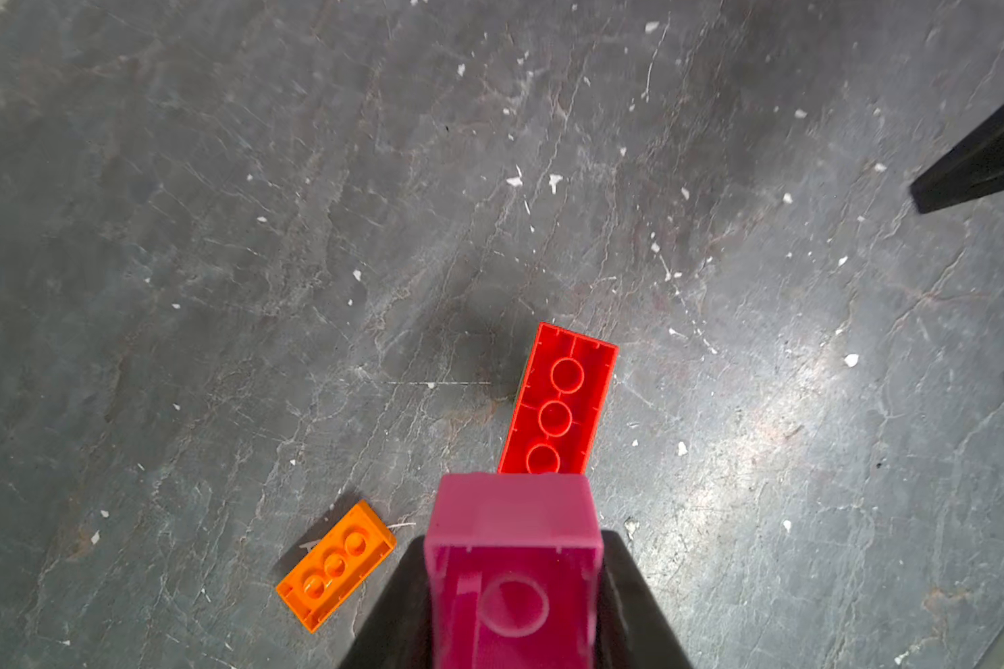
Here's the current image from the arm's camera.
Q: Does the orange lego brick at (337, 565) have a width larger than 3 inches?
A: No
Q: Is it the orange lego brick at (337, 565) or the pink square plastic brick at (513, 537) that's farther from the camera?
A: The orange lego brick
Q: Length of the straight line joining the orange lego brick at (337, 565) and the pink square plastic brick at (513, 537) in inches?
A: 9.3 inches
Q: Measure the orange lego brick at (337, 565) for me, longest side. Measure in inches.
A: 2.7 inches
